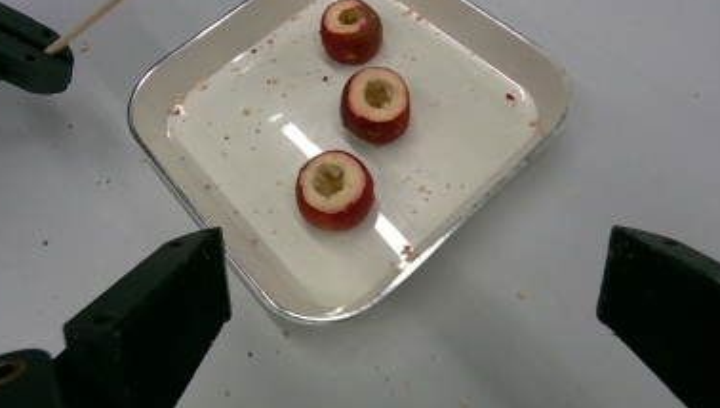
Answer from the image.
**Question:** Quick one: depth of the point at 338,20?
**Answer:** ~19.0 cm

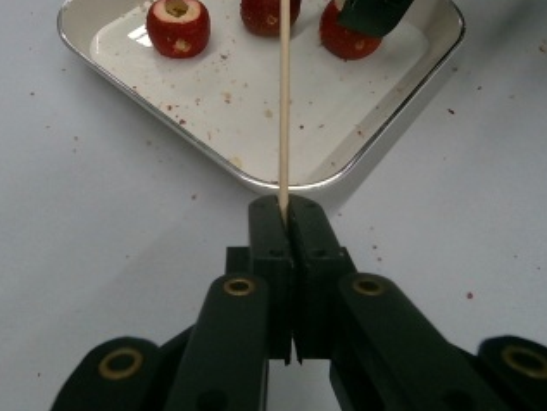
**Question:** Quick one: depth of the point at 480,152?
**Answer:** ~17.2 cm

